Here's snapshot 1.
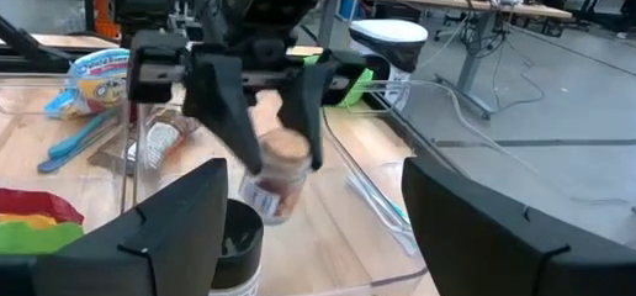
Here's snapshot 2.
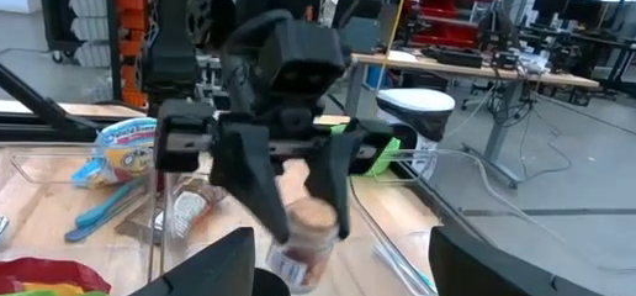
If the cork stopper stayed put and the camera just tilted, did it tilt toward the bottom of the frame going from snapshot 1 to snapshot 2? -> no
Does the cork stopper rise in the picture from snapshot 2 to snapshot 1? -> yes
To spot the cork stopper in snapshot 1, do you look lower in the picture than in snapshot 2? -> no
